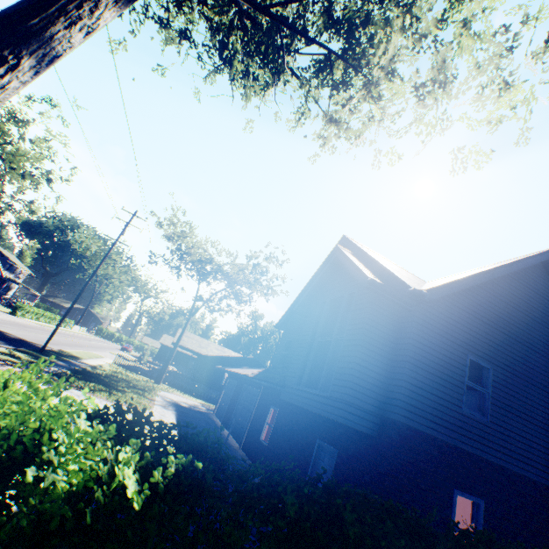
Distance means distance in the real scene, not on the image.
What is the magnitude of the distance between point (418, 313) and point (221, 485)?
23.7ft

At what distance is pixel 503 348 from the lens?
899cm

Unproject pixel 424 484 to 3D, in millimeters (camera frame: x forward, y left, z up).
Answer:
(6807, -3608, -5071)

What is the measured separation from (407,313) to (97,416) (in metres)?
7.92

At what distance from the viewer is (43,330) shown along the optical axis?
34.6m

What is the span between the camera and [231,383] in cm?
2296

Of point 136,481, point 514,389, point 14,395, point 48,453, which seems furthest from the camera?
point 514,389

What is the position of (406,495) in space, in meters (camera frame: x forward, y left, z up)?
(6.58, -3.08, -5.15)

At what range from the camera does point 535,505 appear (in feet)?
25.7

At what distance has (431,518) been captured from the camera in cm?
402

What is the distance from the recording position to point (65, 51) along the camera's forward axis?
118 inches

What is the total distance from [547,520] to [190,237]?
2948 centimetres

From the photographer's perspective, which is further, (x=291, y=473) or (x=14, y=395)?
(x=291, y=473)

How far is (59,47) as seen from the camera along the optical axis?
9.53 feet

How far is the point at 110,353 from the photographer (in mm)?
40212

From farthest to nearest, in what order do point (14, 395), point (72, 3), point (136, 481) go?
point (72, 3) > point (14, 395) > point (136, 481)

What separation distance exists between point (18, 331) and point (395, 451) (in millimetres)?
30730

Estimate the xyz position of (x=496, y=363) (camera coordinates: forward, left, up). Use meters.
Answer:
(8.71, -6.85, -2.75)

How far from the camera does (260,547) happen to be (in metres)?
2.32

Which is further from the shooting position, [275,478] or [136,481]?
[275,478]

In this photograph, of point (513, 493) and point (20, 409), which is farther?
point (513, 493)

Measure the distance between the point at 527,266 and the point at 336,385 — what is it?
8105 millimetres

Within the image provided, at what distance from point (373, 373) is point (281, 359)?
8.59 metres
